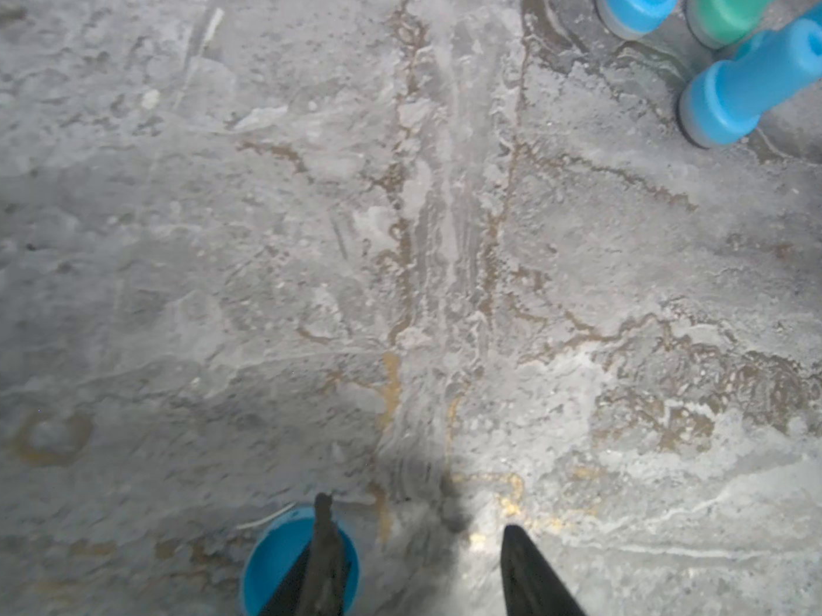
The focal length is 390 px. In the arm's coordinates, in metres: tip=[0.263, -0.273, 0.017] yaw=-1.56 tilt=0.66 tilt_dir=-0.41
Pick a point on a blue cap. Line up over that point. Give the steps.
Blue cap: at (270, 560)
Going straight down, the gripper lands at: (413, 535)
Offset right in the image ≈ -0.035 m
Offset up in the image ≈ 0.000 m
Image right, in the arm's axes = (cos(yaw), sin(yaw)) = (cos(-1.56), sin(-1.56)) = (0.011, -1.000)
Image up, in the arm's axes = (-sin(yaw), cos(yaw)) = (1.000, 0.011)
Move = offset right · image right + offset up · image up = -0.035 · (0.011, -1.000) + 0.000 · (1.000, 0.011) = (0.000, 0.035) m
Target = tip + move = (0.263, -0.273) + (0.000, 0.035) = (0.263, -0.238) m
Distance to move = √(0.000² + 0.035²) = 0.035 m
Lined up already (within 0.02 m)? 0.035 ≥ 0.02, so no
